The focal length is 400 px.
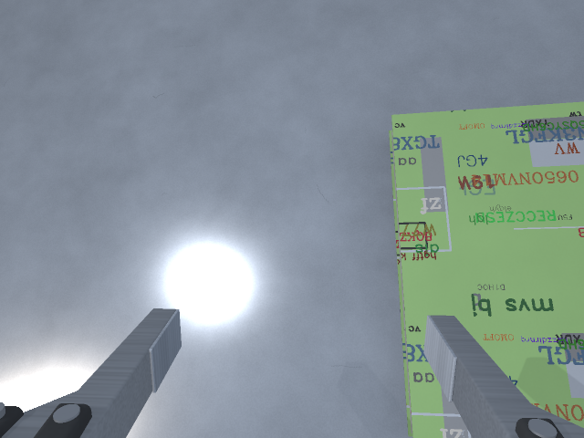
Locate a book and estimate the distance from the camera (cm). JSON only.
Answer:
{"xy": [492, 250], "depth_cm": 20.3}

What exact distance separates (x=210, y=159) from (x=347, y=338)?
0.468 ft

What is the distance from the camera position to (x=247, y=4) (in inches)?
11.60

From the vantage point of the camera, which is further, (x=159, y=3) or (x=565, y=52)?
(x=159, y=3)

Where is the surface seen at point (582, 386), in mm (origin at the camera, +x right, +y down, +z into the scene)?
(133, 76, 181)

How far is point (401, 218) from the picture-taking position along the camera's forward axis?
0.214 meters

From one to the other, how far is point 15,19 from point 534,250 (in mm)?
413

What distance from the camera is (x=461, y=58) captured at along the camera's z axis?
25.7 cm

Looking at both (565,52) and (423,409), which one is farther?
(565,52)

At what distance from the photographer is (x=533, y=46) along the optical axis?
252mm

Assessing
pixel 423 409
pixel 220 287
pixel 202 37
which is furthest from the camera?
pixel 202 37

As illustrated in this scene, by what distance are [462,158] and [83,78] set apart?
273mm

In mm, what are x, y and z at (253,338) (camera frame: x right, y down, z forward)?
(-22, 69, 229)

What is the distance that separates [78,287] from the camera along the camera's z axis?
25.3 cm

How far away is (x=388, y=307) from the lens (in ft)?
0.729

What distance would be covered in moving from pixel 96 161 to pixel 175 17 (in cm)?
12.5

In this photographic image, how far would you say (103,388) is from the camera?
0.088 m

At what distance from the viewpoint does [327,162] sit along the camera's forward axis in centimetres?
25.1
